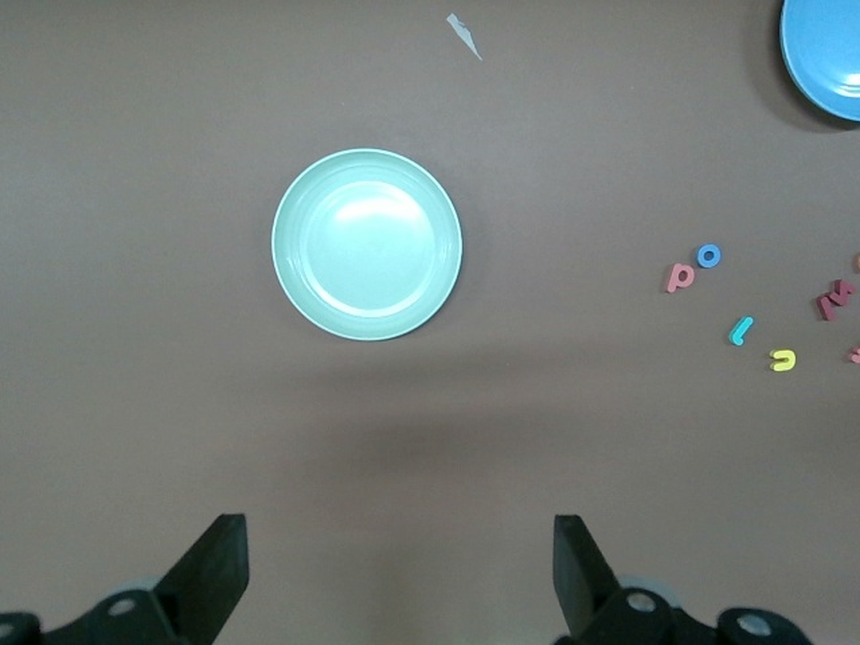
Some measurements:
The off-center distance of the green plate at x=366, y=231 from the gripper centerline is 2.5 inches to the left.
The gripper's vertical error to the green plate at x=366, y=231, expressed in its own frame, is 5.1 inches up.
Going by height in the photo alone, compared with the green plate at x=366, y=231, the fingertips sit lower.
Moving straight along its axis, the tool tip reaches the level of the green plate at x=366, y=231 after 15.9 inches.
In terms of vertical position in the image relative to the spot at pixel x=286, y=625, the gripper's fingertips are further up.
